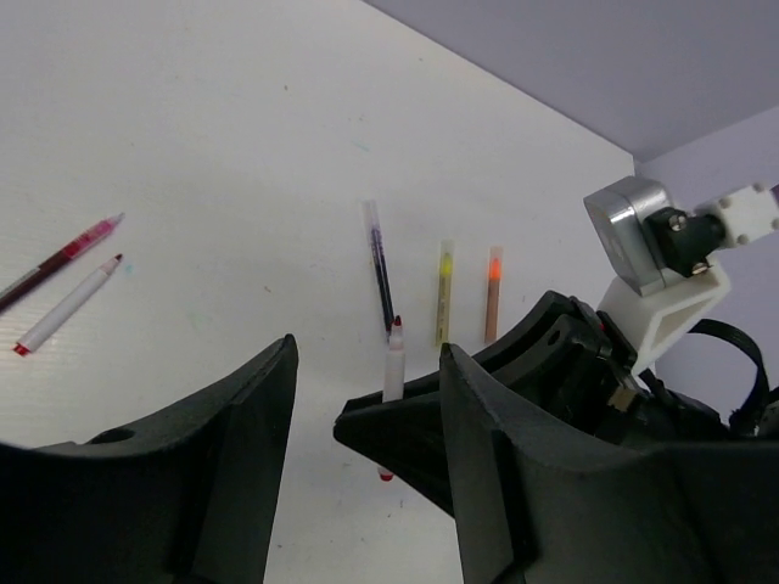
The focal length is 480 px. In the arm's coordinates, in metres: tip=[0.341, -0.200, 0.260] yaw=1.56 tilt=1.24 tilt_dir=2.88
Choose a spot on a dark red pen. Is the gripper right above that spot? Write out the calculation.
Dark red pen: at (101, 230)
Where the gripper would land: (182, 392)
Gap right in the picture ≈ -0.069 m
Gap up in the picture ≈ 0.107 m
Picture right, in the arm's axes = (cos(yaw), sin(yaw)) = (cos(1.56), sin(1.56)) = (0.011, 1.000)
Picture up, in the arm's axes = (-sin(yaw), cos(yaw)) = (-1.000, 0.011)
Move = gap right × picture right + gap up × picture up = -0.069 × (0.011, 1.000) + 0.107 × (-1.000, 0.011) = (-0.108, -0.068) m
Target = tip + move = (0.341, -0.200) + (-0.108, -0.068) = (0.233, -0.268) m
Distance to move = √((-0.108)² + (-0.068)²) = 0.128 m
Lined up (within 0.02 m)? 0.128 ≥ 0.02, so no
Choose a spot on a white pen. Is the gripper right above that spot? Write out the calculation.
White pen: at (74, 301)
Where the gripper would land: (182, 392)
Gap right in the picture ≈ -0.077 m
Gap up in the picture ≈ 0.056 m
Picture right, in the arm's axes = (cos(yaw), sin(yaw)) = (cos(1.56), sin(1.56)) = (0.011, 1.000)
Picture up, in the arm's axes = (-sin(yaw), cos(yaw)) = (-1.000, 0.011)
Move = gap right × picture right + gap up × picture up = -0.077 × (0.011, 1.000) + 0.056 × (-1.000, 0.011) = (-0.057, -0.076) m
Target = tip + move = (0.341, -0.200) + (-0.057, -0.076) = (0.284, -0.276) m
Distance to move = √((-0.057)² + (-0.076)²) = 0.095 m
Lined up (within 0.02 m)? 0.095 ≥ 0.02, so no
